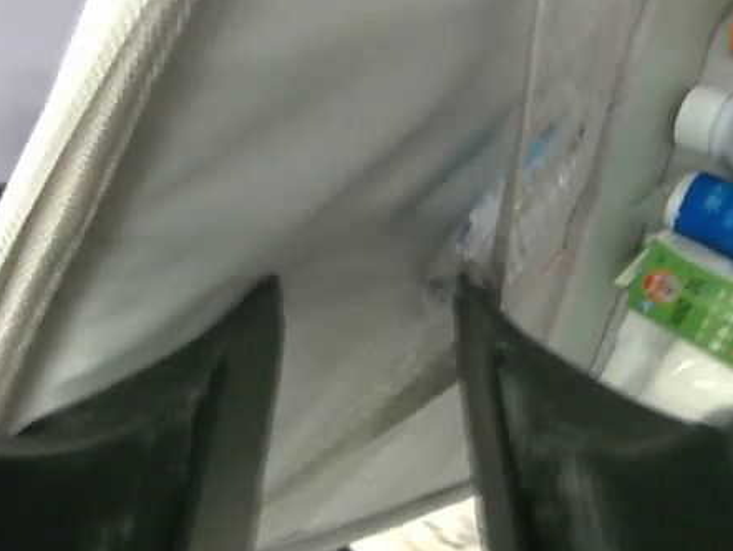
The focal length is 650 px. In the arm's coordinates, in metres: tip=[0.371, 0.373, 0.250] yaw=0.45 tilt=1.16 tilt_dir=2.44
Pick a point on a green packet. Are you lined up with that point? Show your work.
Green packet: pixel (718, 307)
Going straight down, the gripper lands at: (367, 298)
Gap right in the image ≈ 0.021 m
Gap up in the image ≈ -0.007 m
Image right, in the arm's axes = (cos(yaw), sin(yaw)) = (cos(0.45), sin(0.45)) = (0.900, 0.435)
Image up, in the arm's axes = (-sin(yaw), cos(yaw)) = (-0.435, 0.900)
Move = gap right × image right + gap up × image up = 0.021 × (0.900, 0.435) + (-0.007) × (-0.435, 0.900) = (0.022, 0.003) m
Target = tip + move = (0.371, 0.373) + (0.022, 0.003) = (0.393, 0.376) m
Distance to move = √(0.022² + 0.003²) = 0.022 m
Lined up (within 0.02 m)? 0.022 ≥ 0.02, so no
